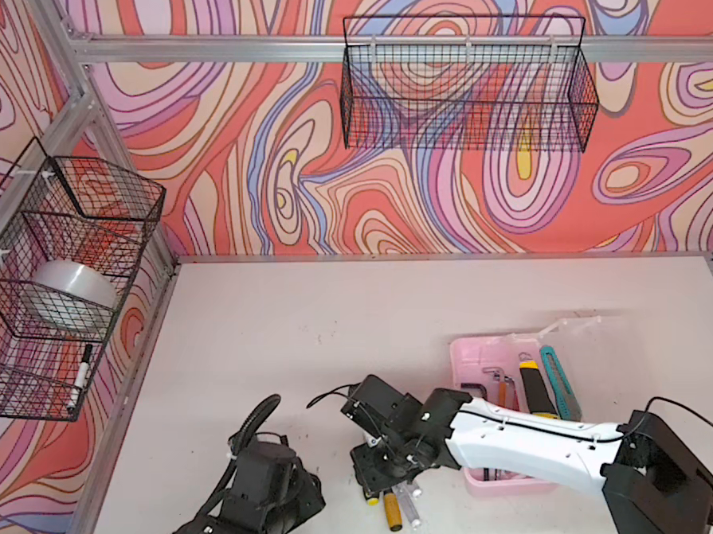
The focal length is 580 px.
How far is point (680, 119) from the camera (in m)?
1.05
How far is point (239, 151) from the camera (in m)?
1.09
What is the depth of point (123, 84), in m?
0.98
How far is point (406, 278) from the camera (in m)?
1.28
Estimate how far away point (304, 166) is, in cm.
111.6
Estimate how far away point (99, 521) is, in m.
0.89
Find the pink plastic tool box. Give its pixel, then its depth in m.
(497, 369), 1.030 m
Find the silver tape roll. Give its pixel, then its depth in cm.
(73, 286), 74.5 cm
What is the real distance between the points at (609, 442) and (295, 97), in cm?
79.2
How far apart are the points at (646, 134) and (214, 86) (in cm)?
77.3
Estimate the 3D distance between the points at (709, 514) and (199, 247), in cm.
108.7
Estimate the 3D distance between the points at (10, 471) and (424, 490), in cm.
57.9
